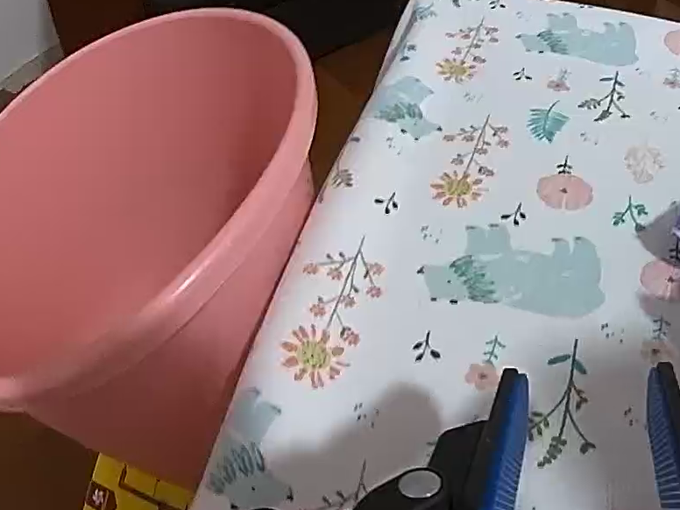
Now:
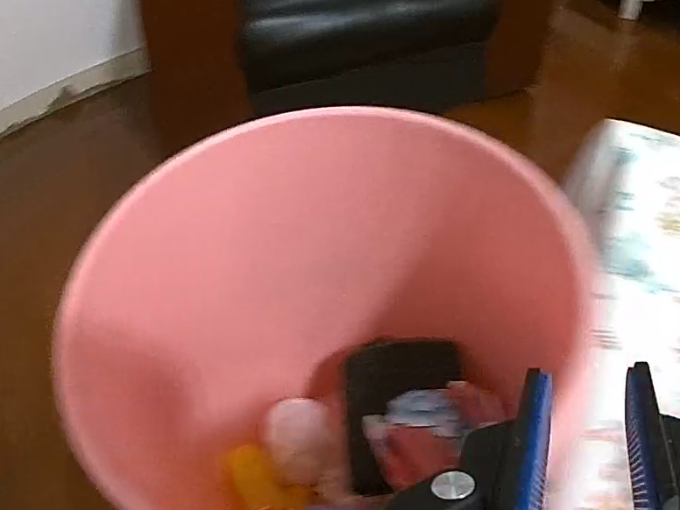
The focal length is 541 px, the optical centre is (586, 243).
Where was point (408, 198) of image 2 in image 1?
[215, 88]
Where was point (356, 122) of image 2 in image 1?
[164, 28]
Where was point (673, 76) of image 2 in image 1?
out of view
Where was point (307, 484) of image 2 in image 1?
hidden
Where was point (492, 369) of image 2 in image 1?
hidden
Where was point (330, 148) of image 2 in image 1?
[147, 57]
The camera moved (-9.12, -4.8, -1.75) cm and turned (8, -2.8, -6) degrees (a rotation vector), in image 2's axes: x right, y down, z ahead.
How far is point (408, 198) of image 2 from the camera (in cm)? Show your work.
In image 1: (215, 88)
Lens distortion: too large to triangulate
Depth ≈ 27.8 cm
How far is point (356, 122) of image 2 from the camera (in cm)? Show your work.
In image 1: (164, 28)
Lens distortion: too large to triangulate
Depth ≈ 25.5 cm
